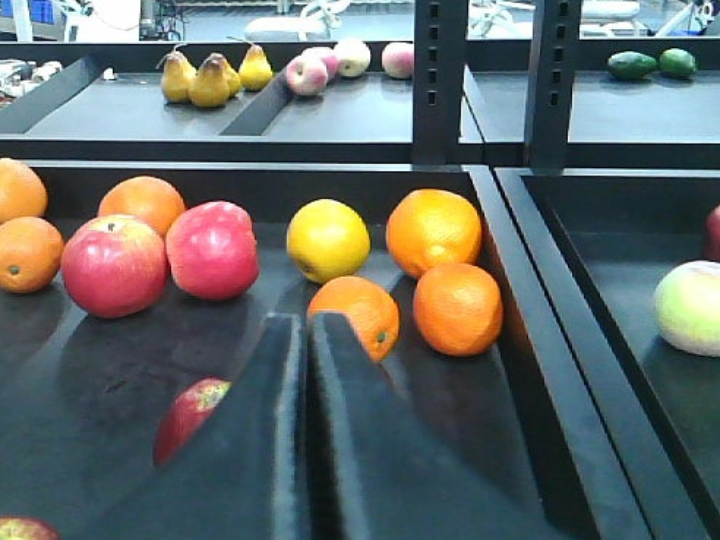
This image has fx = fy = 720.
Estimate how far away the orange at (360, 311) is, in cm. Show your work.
True size ≈ 7.2 cm
Opposite edges: (322, 285), (397, 337)
Apparent size = √((397 - 322)² + (337 - 285)²) = 91 px
Depth = focal length × true size / apparent size = 720 × 7.2 / 91 = 57.0 cm
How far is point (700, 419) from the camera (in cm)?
52.2
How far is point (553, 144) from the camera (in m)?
0.816
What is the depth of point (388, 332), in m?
0.571
